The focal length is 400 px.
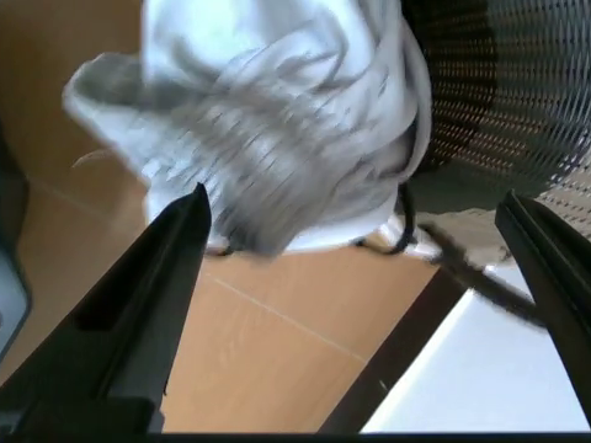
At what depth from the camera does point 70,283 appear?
23.40 inches

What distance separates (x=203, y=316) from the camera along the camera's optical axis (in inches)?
28.82

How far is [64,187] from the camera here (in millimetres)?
544

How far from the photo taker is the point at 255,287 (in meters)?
0.728

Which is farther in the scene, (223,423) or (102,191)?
(223,423)

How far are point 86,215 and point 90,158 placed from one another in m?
0.080

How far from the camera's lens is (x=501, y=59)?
1.652ft

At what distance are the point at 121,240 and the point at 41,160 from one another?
0.463 ft

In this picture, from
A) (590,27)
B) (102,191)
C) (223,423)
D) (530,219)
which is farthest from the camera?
(223,423)

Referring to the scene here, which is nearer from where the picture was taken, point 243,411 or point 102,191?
point 102,191

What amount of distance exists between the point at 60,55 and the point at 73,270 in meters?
0.284

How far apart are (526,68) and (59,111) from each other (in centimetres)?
58.8

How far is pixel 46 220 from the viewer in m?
0.551

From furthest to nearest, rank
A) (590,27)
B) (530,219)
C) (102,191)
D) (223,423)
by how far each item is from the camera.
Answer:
(223,423) → (102,191) → (590,27) → (530,219)

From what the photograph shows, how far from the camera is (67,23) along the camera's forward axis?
48.9 centimetres

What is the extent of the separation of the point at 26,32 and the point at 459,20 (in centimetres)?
52.4

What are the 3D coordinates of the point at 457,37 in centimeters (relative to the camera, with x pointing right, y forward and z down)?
(21.6, 51.7, -24.6)

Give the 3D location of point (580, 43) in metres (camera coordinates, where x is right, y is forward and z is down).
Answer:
(0.331, 0.437, -0.207)

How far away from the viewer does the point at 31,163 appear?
1.713 ft

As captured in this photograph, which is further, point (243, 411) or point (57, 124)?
point (243, 411)

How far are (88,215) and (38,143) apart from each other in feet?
0.353

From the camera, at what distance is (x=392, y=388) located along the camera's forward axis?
828 millimetres

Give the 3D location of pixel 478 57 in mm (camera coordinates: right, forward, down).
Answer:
(246, 518, -221)
